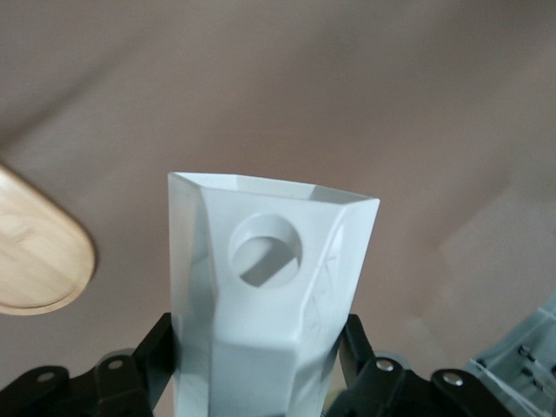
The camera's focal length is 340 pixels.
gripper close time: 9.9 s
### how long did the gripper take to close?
The gripper took 9.9 s to close.

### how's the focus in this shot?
The picture is a bit soft, and the brown background is smooth and blurry.

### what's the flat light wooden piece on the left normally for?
It looks like a wooden board or tray, normally used for cutting or serving food, though only part of it is visible.

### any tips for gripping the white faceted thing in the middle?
Close both fingers evenly on its sides with moderate force, since its faces are angled and look smooth enough to slip.

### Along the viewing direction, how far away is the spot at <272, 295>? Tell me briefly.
Roughly 109 millimeters from the viewpoint.

